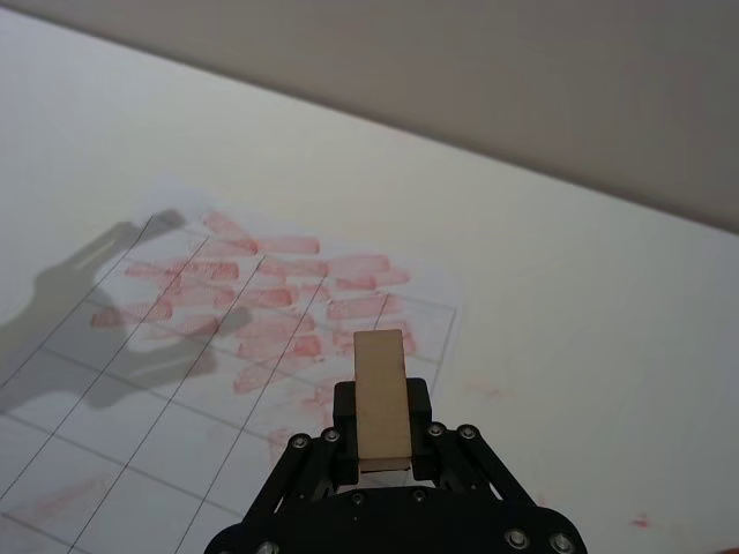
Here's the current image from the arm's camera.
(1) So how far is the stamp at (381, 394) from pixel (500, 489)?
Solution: 5.0 centimeters
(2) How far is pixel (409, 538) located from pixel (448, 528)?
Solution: 0.9 centimeters
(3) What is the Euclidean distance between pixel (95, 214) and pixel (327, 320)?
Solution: 17.8 centimeters
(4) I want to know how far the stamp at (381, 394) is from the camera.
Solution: 15.5 centimeters
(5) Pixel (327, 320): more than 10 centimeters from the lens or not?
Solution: yes
